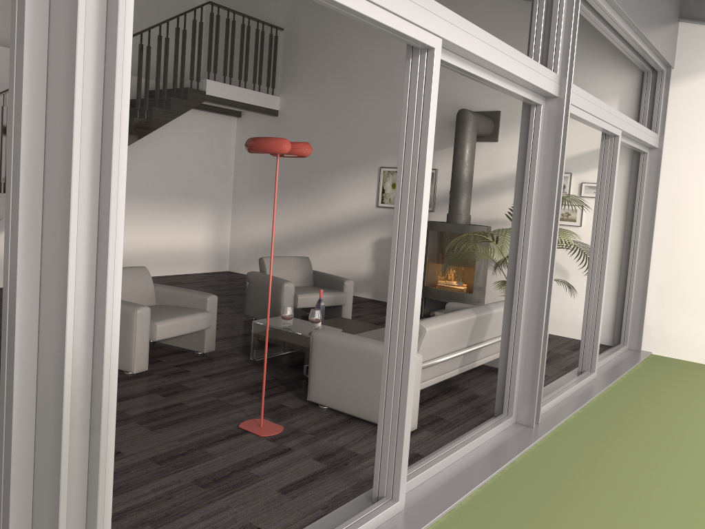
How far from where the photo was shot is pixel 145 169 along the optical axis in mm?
9266

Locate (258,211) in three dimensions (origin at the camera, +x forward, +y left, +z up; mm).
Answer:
(10305, 1587, 491)

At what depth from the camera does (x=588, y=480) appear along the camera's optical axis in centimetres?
341

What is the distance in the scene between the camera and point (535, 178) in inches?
158

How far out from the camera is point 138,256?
9.31 meters

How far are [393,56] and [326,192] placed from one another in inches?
88.4

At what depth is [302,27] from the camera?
9.65m

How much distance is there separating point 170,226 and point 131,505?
24.0 feet

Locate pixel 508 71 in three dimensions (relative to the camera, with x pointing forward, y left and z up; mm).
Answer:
(3315, -847, 921)

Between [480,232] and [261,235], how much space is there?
4.99 meters

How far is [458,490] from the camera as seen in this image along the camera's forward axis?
3.14 meters

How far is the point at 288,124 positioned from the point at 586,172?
15.7 ft

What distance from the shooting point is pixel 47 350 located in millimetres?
1480

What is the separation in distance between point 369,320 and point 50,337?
601cm

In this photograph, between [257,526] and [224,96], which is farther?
[224,96]

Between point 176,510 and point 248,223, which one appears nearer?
point 176,510

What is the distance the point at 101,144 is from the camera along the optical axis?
150cm

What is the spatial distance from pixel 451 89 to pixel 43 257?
7209 millimetres

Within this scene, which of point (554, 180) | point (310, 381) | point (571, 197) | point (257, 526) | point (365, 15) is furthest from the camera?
point (571, 197)

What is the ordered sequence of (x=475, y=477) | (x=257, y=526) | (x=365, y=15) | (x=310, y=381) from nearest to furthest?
(x=365, y=15) → (x=257, y=526) → (x=475, y=477) → (x=310, y=381)

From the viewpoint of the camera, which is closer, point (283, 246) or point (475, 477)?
point (475, 477)

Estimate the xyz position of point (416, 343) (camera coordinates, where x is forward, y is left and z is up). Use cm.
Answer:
(284, -30, -48)

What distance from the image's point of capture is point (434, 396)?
468cm
